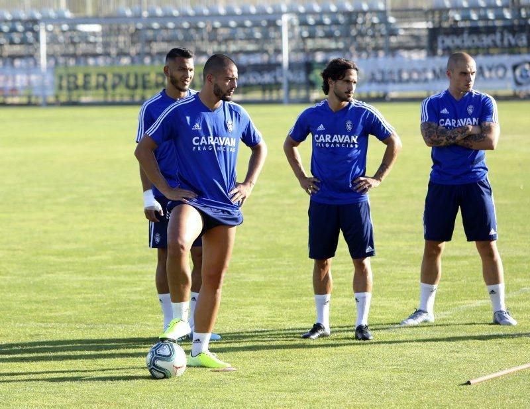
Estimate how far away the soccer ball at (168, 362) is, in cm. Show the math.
Endpoints: (146, 359), (186, 359)
Real size ≈ 26.5 cm
Apparent size = 186 − 146 = 40 px
Focal length ≈ 2080 px
Distance from the camera = focal length × real size ÷ apparent size = 2080 × 26.5 ÷ 40 = 1378.0 cm
